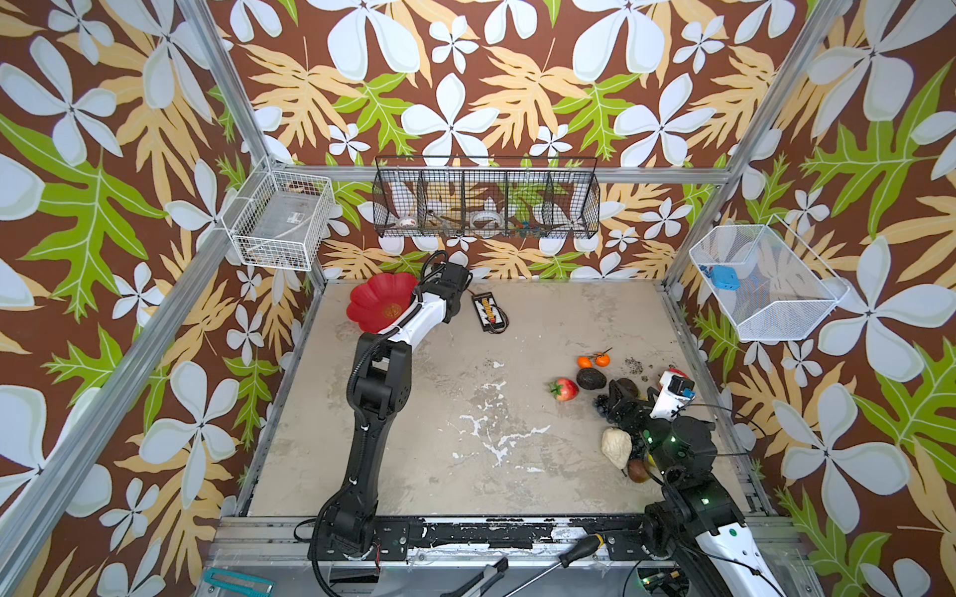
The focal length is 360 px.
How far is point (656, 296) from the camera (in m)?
1.207
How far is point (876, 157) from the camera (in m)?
0.608
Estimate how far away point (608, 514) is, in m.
0.799
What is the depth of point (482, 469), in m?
0.853
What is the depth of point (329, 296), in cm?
118.9
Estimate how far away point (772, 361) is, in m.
0.832
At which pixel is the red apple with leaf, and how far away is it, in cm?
(563, 389), 93.0 cm
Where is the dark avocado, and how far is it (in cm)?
(590, 378), 94.3 cm
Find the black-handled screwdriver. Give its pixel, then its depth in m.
(581, 550), 0.730 m
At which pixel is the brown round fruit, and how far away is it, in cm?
(638, 472), 80.4 cm
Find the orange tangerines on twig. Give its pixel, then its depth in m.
(602, 359), 1.011 m
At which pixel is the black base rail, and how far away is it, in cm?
(549, 539), 76.4 cm
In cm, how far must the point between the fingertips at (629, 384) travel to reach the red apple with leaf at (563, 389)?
18.7
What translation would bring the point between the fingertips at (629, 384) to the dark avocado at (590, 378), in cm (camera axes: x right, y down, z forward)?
-3.4, 1.4, 16.1
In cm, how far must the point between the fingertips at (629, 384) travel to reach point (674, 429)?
20.4
